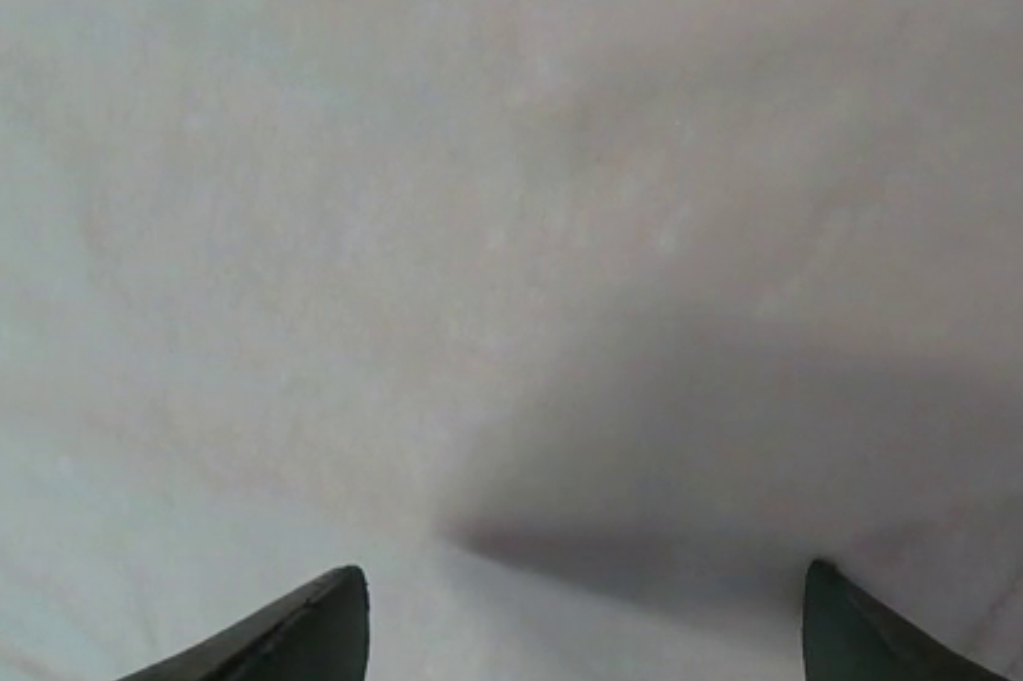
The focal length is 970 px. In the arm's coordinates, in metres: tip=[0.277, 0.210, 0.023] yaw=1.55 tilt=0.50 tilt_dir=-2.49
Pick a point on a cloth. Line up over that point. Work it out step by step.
Cloth: at (250, 219)
Going straight down, the gripper lands at: (610, 548)
Offset right in the image ≈ -0.060 m
Offset up in the image ≈ 0.050 m
Image right, in the arm's axes = (cos(yaw), sin(yaw)) = (cos(1.55), sin(1.55)) = (0.021, 1.000)
Image up, in the arm's axes = (-sin(yaw), cos(yaw)) = (-1.000, 0.021)
Move = offset right · image right + offset up · image up = -0.060 · (0.021, 1.000) + 0.050 · (-1.000, 0.021) = (-0.051, -0.059) m
New position = tip + move = (0.277, 0.210) + (-0.051, -0.059) = (0.226, 0.151) m
Distance to move = √((-0.051)² + (-0.059)²) = 0.078 m
Lined up before moving (within 0.02 m)? 0.078 ≥ 0.02, so no
